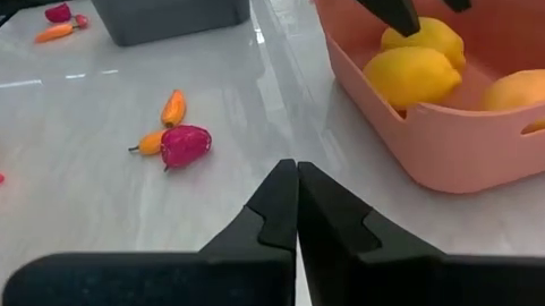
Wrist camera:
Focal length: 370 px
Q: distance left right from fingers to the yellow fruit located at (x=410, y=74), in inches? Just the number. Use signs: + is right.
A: 3.6
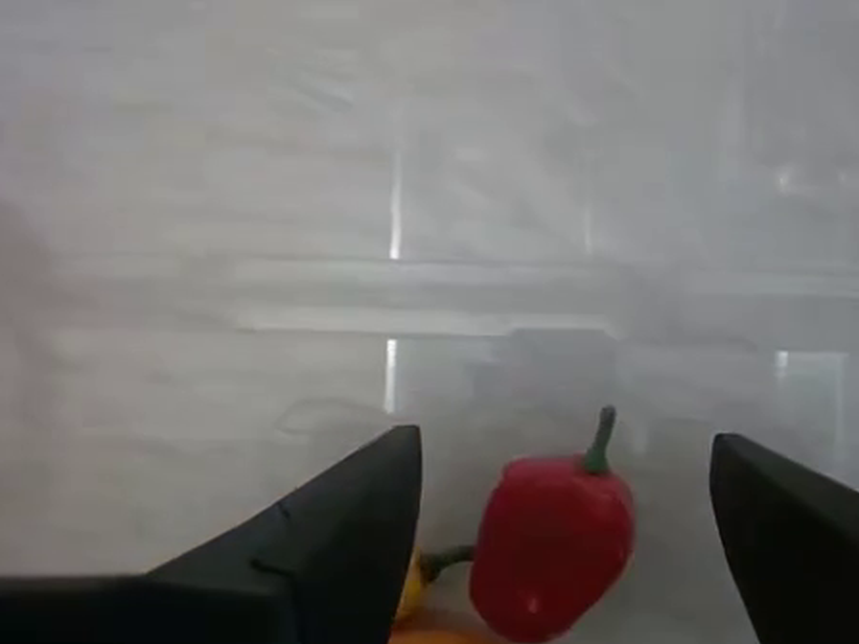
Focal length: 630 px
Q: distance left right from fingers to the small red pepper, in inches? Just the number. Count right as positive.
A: -0.1
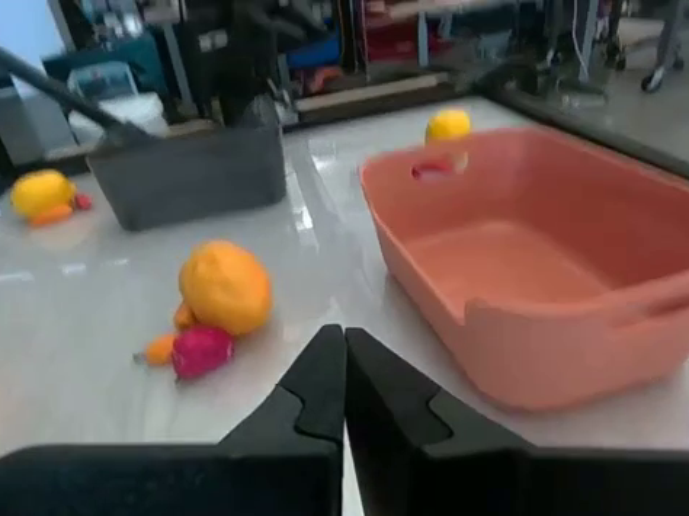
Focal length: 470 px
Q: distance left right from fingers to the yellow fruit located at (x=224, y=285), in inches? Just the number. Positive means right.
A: -2.4
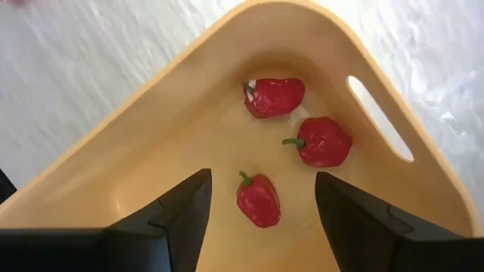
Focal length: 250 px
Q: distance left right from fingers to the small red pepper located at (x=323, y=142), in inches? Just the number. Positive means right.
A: 1.6
